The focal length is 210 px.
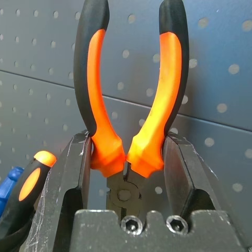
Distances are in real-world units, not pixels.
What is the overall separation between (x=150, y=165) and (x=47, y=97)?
132mm

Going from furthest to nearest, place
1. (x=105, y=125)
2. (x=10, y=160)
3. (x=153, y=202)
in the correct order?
(x=10, y=160) > (x=153, y=202) > (x=105, y=125)

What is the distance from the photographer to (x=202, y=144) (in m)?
0.150

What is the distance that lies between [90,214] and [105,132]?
63 mm

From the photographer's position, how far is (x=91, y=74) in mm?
114

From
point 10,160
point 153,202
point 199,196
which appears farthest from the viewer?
point 10,160

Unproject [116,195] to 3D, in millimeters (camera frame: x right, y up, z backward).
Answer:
(-7, -48, -141)

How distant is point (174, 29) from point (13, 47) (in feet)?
0.592

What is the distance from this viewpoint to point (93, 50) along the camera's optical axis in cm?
11.0

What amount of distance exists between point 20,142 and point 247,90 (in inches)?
8.82

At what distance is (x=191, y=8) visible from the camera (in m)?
0.140

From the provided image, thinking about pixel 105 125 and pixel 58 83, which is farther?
pixel 58 83

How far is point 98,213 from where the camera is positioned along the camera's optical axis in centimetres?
7.0

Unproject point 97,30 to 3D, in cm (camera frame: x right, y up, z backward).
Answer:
(-1.5, 5.0, -10.8)

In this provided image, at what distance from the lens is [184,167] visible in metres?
0.104

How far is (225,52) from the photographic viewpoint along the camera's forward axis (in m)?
0.136

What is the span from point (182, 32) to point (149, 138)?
62 millimetres

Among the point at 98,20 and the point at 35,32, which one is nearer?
the point at 98,20

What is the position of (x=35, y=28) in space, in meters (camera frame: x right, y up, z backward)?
(-0.089, 0.096, -0.197)

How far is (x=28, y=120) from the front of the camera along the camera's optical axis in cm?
22.1

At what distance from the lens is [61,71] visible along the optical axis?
0.630 feet

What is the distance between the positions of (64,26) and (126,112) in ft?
0.319

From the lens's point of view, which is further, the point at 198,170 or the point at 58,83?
the point at 58,83
